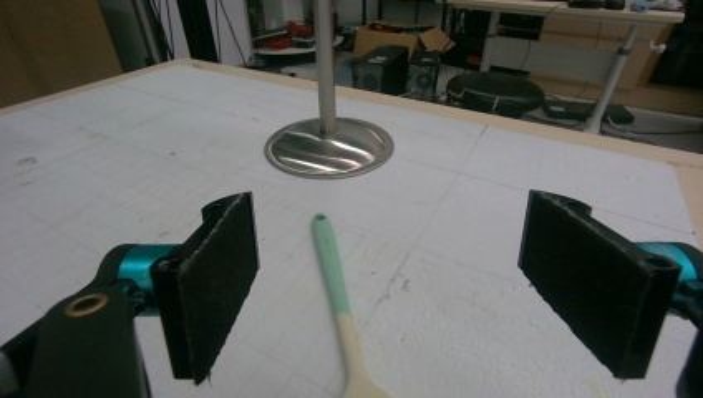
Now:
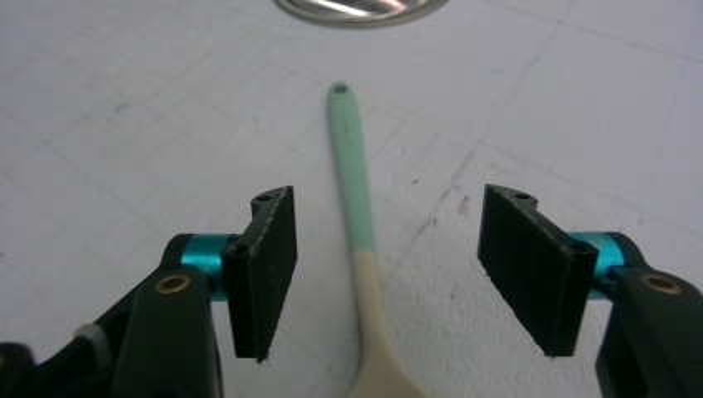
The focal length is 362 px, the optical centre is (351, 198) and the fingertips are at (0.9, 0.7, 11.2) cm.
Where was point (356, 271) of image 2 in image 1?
[340, 328]
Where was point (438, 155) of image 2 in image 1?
[387, 255]
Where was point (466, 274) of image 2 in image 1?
[410, 325]
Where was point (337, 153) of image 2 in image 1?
[321, 257]
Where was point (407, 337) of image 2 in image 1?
[375, 366]
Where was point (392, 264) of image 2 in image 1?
[362, 323]
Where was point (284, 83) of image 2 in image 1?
[281, 215]
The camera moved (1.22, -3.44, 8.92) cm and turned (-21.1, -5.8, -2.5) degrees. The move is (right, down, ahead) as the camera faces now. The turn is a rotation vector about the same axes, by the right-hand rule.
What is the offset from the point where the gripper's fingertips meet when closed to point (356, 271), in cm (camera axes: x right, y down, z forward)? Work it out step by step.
In image 1: (340, 328)
Lens distortion: small
Without the rotation = (340, 328) rotated by (21.1, 5.8, 2.5) degrees = (374, 190)
Disparity in y = 190 − 271 = -81 px
Pixels from centre = 190 − 198 = -8 px
Depth = (focal length × move down − pixels from centre × move ahead) / disparity = (362 × (-3.44) − (-8) × 8.92) / (-81) = (-1245.28 − (-71.36)) / (-81) = -1173.92 / (-81) = 14.5 cm
Right of the camera = (x − centre x) × depth / focal length = (356 − 351) × 14.5 / 362 = 0.2 cm
Down from the camera = (y − centre y) × depth / focal length = (271 − 198) × 14.5 / 362 = 2.9 cm
Offset = (right, down, depth) − fingertips = (0.2, 2.9, 14.5) − (0.9, 0.7, 11.2) = (-0.7, 2.2, 3.3) cm
Between the fingers? no
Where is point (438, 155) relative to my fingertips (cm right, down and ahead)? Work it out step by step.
In image 1: (387, 255)
Lens distortion: small
Without the rotation = (387, 255) rotated by (21.1, 5.8, 2.5) degrees = (426, 122)
Disparity in y = 122 − 155 = -33 px
Pixels from centre = 122 − 198 = -76 px
Depth = (focal length × move down − pixels from centre × move ahead) / disparity = (362 × (-3.44) − (-76) × 8.92) / (-33) = (-1245.28 − (-677.92)) / (-33) = -567.36 / (-33) = 17.2 cm
Right of the camera = (x − centre x) × depth / focal length = (438 − 351) × 17.2 / 362 = 4.1 cm
Down from the camera = (y − centre y) × depth / focal length = (155 − 198) × 17.2 / 362 = -2.0 cm
Offset = (right, down, depth) − fingertips = (4.1, -2.0, 17.2) − (0.9, 0.7, 11.2) = (3.2, -2.7, 6.0) cm
Between the fingers? no
